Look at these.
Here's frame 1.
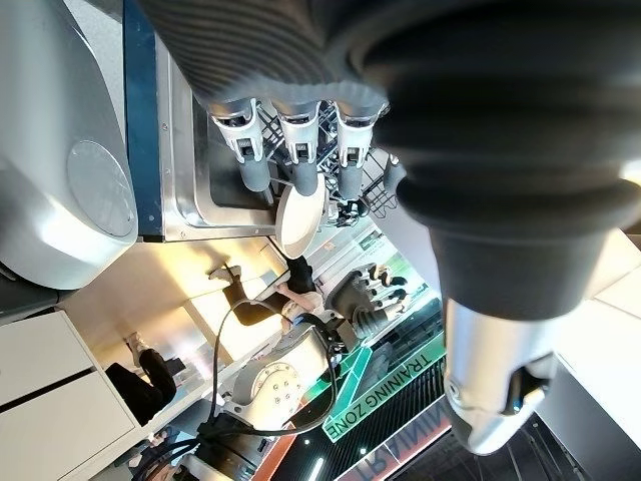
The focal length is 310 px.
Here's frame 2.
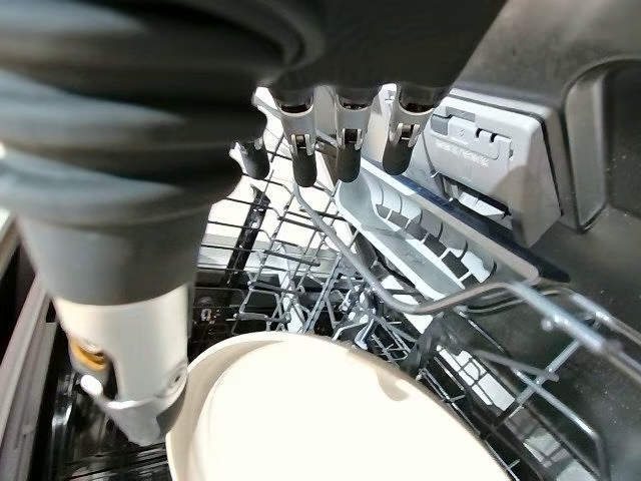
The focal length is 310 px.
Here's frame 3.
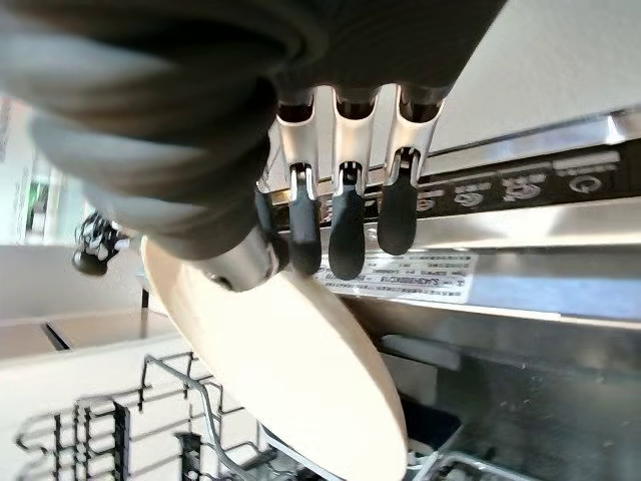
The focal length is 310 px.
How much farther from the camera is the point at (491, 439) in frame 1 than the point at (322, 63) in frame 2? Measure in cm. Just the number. 4.6
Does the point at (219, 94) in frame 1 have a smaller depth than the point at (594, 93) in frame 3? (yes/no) yes
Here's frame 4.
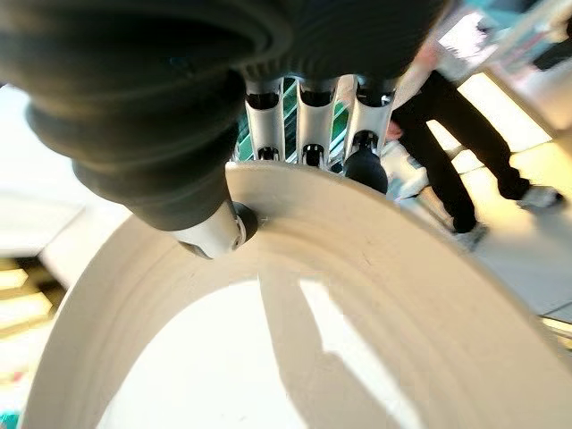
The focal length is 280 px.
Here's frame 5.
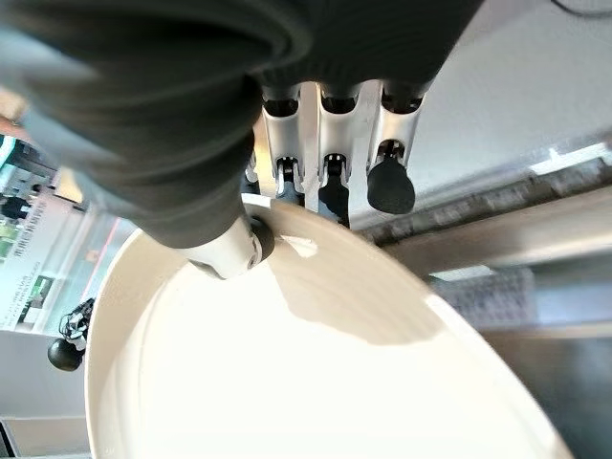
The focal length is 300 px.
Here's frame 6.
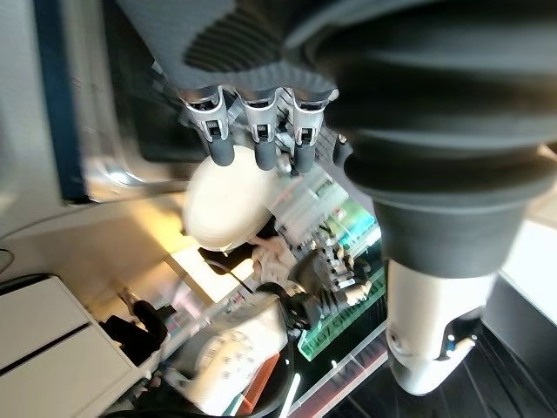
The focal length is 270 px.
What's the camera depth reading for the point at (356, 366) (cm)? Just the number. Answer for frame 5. 13.9
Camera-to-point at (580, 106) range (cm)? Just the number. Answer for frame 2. 16.6
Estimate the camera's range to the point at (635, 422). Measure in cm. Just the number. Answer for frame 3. 13.4
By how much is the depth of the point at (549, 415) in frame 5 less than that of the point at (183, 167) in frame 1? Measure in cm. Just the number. 25.6
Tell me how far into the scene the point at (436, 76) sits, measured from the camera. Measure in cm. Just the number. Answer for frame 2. 7.6
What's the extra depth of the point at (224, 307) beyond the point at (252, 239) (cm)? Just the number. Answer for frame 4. 2.3
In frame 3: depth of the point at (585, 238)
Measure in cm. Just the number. 12.0
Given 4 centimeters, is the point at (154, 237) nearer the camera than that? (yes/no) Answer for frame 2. no
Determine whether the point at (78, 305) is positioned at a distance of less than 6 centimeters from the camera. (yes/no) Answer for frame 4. no
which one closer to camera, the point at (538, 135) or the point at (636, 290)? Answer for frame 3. point at (636, 290)
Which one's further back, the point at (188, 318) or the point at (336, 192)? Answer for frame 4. point at (188, 318)
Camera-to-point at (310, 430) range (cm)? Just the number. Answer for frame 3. 26.1
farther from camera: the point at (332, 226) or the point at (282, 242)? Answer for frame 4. point at (282, 242)
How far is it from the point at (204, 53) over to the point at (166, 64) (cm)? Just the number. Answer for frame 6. 1.6
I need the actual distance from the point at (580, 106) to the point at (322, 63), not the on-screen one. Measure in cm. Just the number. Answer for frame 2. 17.7
